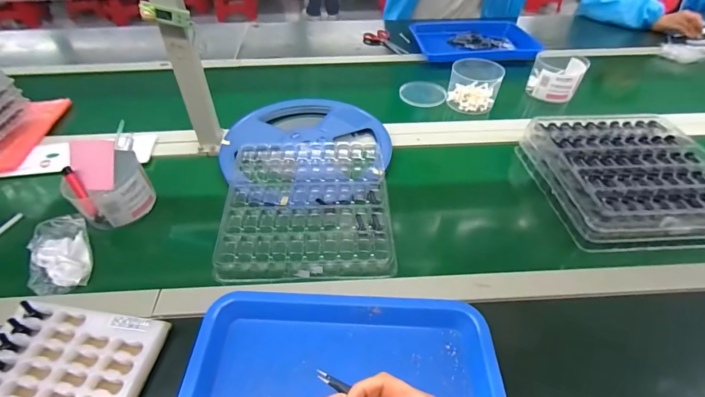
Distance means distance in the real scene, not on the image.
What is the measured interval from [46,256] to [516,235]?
0.971m

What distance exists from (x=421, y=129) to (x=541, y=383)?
0.696 metres

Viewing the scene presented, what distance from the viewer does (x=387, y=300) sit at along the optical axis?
43.7 cm

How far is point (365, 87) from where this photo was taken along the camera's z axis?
1.199 m

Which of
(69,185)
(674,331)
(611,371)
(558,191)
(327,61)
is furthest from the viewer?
(327,61)

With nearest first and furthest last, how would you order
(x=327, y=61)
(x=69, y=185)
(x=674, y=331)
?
1. (x=69, y=185)
2. (x=674, y=331)
3. (x=327, y=61)

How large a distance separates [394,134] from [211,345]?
507mm

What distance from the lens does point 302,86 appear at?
1.143 meters

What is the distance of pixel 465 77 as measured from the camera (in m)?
0.812

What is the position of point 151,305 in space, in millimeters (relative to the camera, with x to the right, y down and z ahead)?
(-263, 139, 448)

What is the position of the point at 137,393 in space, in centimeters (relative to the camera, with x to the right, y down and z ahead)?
(-23.2, 21.0, 36.7)

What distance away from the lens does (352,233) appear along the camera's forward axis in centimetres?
52.1

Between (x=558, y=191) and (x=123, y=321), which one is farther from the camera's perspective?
(x=558, y=191)

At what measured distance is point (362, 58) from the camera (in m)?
1.057

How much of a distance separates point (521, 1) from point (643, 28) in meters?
0.362

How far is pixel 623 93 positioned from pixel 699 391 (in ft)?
4.016

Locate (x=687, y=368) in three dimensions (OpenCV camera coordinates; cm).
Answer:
(63.9, 32.6, 68.6)

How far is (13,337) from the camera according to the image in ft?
1.280

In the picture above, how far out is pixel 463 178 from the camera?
1.018 metres

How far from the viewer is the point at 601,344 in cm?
80.8

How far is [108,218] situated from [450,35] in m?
1.011

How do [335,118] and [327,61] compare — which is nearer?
[335,118]

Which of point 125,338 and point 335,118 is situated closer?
point 125,338
